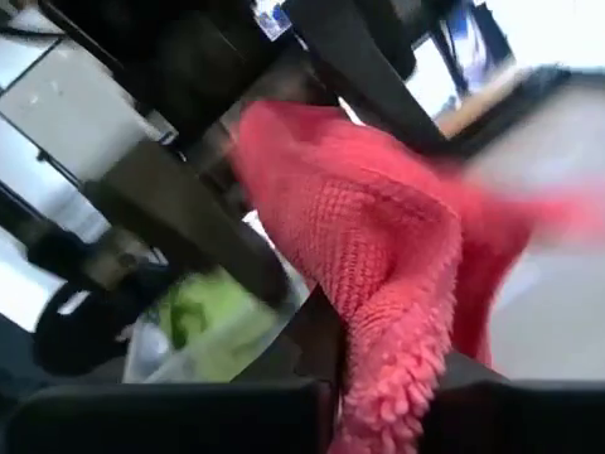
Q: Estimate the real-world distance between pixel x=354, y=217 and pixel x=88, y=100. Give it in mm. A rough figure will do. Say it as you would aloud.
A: Three thousand six hundred millimetres.
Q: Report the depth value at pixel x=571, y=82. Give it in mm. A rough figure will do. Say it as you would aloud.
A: Six hundred ten millimetres.
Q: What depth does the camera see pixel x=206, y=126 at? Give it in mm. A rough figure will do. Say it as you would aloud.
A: One hundred forty-six millimetres.
